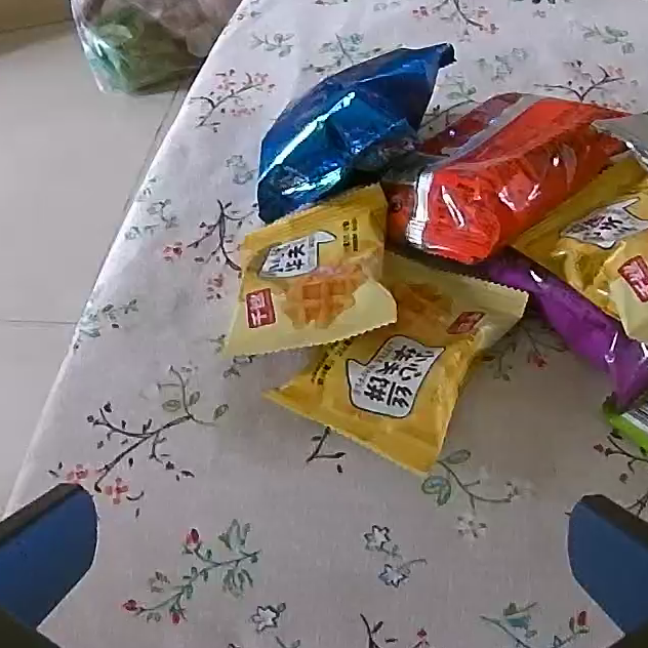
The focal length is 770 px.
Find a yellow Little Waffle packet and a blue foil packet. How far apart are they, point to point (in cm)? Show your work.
Yellow Little Waffle packet: at (311, 271), depth ≈ 30.5 cm
Blue foil packet: at (334, 136), depth ≈ 31.3 cm
Gap in the image plane ≈ 5.8 cm
Depth gap = 31.3 − 30.5 = 0.8 cm
Straight-line distance = √(gap in the image plane² + depth gap²) = √(5.8² + 0.8²) = 5.9 cm
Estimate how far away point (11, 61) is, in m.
1.06
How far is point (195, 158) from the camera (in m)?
0.39
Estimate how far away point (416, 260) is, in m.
0.32
